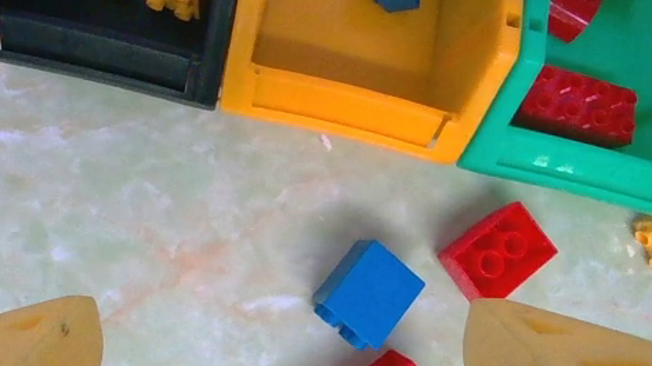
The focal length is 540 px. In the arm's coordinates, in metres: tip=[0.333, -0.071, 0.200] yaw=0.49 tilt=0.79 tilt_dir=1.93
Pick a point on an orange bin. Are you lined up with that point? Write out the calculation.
Orange bin: at (321, 60)
Where the gripper would land if lowered vertically: (234, 276)
Error right in the picture: about 0.043 m
Error up in the picture: about 0.117 m
Picture right, in the arm's axes = (cos(yaw), sin(yaw)) = (cos(0.49), sin(0.49)) = (0.882, 0.471)
Picture up, in the arm's axes = (-sin(yaw), cos(yaw)) = (-0.471, 0.882)
Move = error right * picture right + error up * picture up = 0.043 * (0.882, 0.471) + 0.117 * (-0.471, 0.882) = (-0.017, 0.123) m
Target = tip + move = (0.333, -0.071) + (-0.017, 0.123) = (0.316, 0.052) m
Length of the move = sqrt((-0.017)^2 + 0.123^2) = 0.124 m
Lined up (within 0.02 m)? 0.124 >= 0.02, so no
